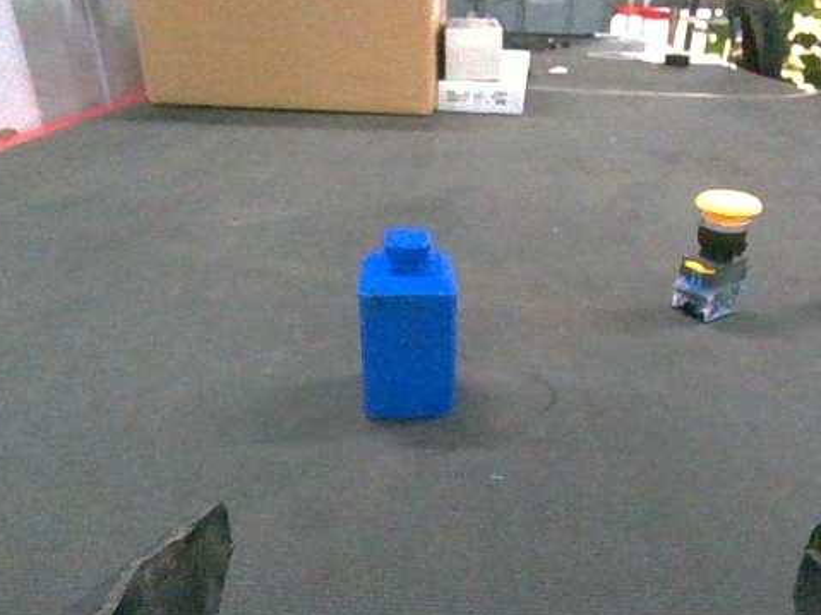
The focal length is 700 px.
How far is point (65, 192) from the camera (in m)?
0.706
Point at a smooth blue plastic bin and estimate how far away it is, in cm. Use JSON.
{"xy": [407, 281], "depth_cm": 32.9}
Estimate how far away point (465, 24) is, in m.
1.152
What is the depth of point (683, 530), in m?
0.298
